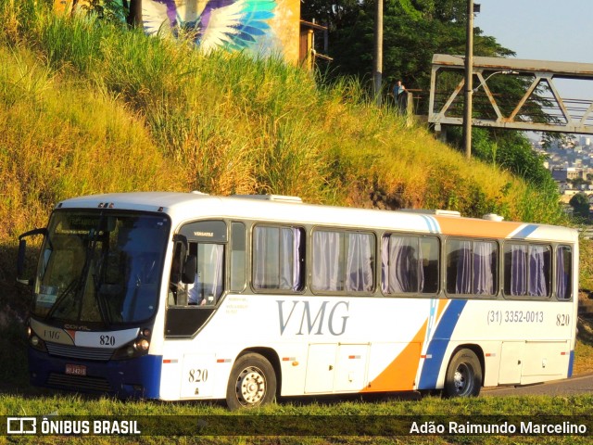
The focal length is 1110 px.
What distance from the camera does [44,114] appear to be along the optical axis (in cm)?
1948

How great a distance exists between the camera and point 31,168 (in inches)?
726

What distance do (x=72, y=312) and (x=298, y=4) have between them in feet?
98.1

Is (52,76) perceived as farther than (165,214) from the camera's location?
Yes

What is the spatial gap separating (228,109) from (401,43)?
26288 millimetres

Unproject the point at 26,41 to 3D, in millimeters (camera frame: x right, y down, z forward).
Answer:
(-5653, -3792, 23297)

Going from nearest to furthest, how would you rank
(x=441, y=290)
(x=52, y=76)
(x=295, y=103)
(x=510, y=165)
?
(x=441, y=290) → (x=52, y=76) → (x=295, y=103) → (x=510, y=165)

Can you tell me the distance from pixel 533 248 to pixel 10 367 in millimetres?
8987

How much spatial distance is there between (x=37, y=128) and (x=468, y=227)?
7.49 metres

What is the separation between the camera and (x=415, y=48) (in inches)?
1921

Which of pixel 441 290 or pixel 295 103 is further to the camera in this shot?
pixel 295 103

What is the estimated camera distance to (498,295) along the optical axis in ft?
59.5

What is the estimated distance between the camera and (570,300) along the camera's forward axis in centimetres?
1989

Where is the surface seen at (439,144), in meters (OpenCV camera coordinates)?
(4.28, -2.34, 33.25)

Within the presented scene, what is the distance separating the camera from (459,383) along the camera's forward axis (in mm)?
17516

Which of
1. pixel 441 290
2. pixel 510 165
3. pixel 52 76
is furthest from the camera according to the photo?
pixel 510 165

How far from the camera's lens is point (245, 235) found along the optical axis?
1382cm

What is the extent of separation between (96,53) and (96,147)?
174 inches

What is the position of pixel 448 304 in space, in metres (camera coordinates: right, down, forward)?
(2.34, 1.26, 17.11)

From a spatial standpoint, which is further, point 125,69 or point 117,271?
point 125,69

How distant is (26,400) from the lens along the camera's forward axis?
38.7 ft

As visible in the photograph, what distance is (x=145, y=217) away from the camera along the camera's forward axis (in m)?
13.1

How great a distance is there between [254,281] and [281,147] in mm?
10177
